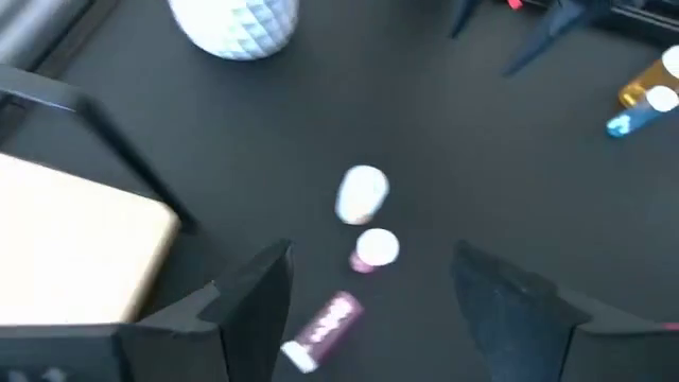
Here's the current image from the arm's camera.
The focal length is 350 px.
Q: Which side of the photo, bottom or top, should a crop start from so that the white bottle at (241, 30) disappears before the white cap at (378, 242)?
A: top
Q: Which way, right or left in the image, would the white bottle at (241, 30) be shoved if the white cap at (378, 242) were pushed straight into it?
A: left
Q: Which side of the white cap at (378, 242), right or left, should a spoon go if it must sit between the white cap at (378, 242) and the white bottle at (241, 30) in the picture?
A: left
